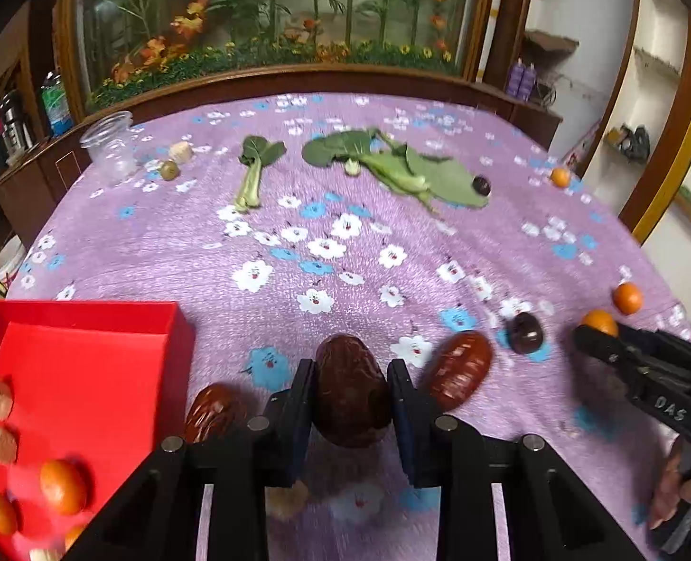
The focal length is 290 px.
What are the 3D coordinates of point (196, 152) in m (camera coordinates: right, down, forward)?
(-0.200, -0.174, 0.329)

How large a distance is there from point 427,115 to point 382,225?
37.5 centimetres

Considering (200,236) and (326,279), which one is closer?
(326,279)

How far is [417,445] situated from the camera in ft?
0.232

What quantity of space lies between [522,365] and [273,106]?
0.535m

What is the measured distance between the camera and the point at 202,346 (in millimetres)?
160

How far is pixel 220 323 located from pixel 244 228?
91mm

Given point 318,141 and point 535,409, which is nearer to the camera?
point 535,409

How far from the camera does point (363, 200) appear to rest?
26.4cm

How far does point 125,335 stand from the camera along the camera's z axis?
152 millimetres

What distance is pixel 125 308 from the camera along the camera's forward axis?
136 mm

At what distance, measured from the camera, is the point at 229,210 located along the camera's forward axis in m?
0.245

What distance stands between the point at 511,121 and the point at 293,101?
1.217m

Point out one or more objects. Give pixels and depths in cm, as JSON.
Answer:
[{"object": "wrinkled brown date", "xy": [352, 391], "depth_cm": 10.2}]

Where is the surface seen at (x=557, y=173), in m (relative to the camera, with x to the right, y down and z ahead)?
(0.335, -0.174, 0.350)

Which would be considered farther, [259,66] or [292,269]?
[259,66]

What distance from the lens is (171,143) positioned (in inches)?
14.16

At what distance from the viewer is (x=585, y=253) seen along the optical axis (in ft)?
0.827
